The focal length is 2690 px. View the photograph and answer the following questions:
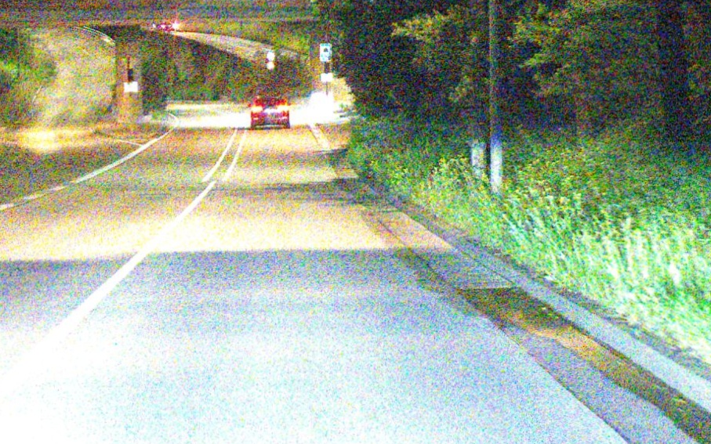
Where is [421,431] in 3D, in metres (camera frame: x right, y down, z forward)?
(0.33, 1.04, 13.44)

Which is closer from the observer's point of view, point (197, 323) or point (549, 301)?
point (197, 323)

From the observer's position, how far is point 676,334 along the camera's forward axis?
55.3 feet

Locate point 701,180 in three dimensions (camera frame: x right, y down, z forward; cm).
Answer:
(372, -45, 2903)

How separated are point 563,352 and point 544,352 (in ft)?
0.44

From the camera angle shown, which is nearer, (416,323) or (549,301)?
(416,323)

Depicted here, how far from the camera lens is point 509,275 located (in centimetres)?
2689

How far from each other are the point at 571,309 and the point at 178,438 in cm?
870

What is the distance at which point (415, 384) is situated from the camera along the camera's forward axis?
15.9 meters

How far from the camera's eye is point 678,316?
1649 centimetres

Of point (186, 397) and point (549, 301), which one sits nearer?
point (186, 397)

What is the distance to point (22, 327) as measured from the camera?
66.1ft

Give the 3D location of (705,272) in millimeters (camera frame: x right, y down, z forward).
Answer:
(2443, 351, 18814)

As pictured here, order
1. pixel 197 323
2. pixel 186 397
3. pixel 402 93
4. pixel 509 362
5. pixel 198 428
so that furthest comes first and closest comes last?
pixel 402 93 → pixel 197 323 → pixel 509 362 → pixel 186 397 → pixel 198 428

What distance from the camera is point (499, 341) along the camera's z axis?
19.0 meters

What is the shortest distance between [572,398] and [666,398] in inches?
23.9

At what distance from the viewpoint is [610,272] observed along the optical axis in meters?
20.5

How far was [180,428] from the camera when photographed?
13.5 m

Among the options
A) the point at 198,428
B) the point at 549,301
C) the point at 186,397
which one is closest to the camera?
the point at 198,428

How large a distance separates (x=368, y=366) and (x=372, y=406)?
2528 millimetres

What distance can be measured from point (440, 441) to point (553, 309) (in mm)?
9081

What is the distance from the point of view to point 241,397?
1503 centimetres

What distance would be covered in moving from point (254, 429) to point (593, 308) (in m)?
7.03
